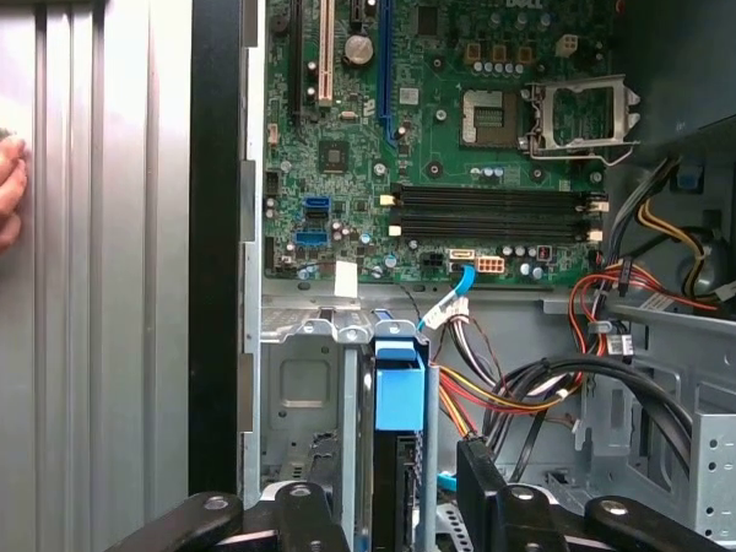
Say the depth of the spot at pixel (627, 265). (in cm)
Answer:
32.2
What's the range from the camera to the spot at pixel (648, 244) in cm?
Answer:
36.9
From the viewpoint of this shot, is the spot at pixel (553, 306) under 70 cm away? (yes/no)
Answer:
Yes
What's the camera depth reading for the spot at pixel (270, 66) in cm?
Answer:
33.8
